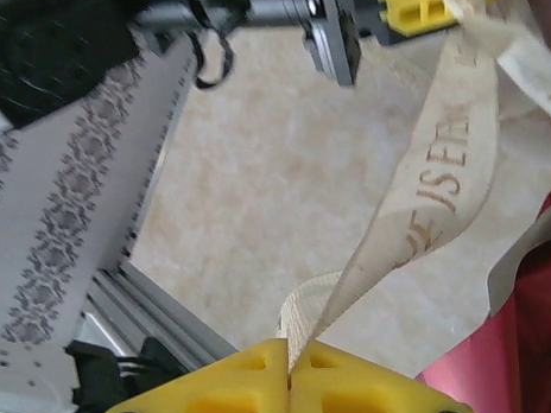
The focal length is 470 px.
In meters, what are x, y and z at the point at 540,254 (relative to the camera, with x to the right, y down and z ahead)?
(0.133, 0.024, 0.232)

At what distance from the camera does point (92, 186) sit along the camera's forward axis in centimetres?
72.7

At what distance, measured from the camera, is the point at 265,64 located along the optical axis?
0.556m

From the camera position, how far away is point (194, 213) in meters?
0.593

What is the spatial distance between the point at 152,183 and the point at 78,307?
0.767ft

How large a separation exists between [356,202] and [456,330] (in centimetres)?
13.7

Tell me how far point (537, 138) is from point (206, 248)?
369mm

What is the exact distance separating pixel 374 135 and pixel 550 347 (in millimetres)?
228

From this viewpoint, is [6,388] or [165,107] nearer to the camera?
[6,388]

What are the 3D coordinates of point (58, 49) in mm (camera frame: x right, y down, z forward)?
(-104, -75, 221)

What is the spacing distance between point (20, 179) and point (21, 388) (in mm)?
380

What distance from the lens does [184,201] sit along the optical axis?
0.616 meters

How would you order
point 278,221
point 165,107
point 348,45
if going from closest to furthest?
point 348,45 → point 278,221 → point 165,107

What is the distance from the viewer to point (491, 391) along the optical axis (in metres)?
0.185

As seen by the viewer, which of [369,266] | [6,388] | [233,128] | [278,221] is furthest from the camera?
[233,128]

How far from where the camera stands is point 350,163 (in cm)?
42.7

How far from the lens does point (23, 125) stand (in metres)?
0.235

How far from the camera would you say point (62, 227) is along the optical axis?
2.340 feet

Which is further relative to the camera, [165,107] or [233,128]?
[165,107]

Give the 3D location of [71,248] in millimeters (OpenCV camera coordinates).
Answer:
(-315, 65, 730)

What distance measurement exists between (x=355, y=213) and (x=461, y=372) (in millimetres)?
229

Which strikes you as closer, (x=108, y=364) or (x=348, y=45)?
(x=348, y=45)

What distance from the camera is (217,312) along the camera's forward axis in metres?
0.515
